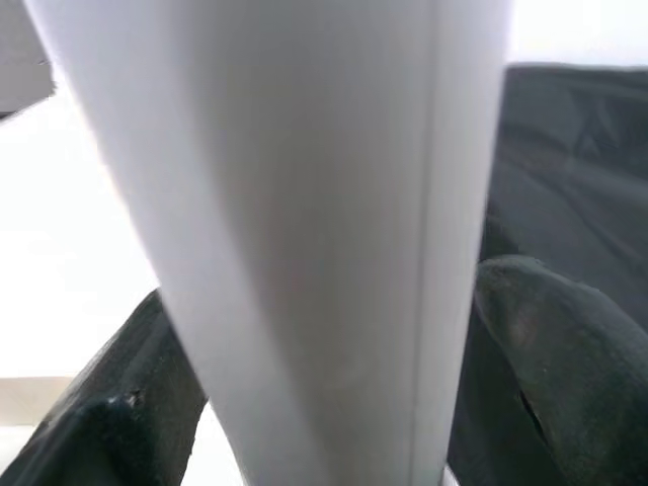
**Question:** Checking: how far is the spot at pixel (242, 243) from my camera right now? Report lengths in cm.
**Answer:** I'd estimate 5.4 centimetres.

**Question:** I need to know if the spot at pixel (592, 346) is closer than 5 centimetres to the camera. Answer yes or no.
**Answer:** No.

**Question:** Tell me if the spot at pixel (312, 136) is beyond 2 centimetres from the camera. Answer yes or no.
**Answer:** Yes.

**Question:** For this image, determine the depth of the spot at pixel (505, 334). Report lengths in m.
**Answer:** Approximately 0.080 metres.

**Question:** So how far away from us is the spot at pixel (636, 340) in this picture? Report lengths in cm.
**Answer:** Around 6.3 centimetres.

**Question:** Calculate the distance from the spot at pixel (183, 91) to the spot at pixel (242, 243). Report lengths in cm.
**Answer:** It's about 2.3 centimetres.

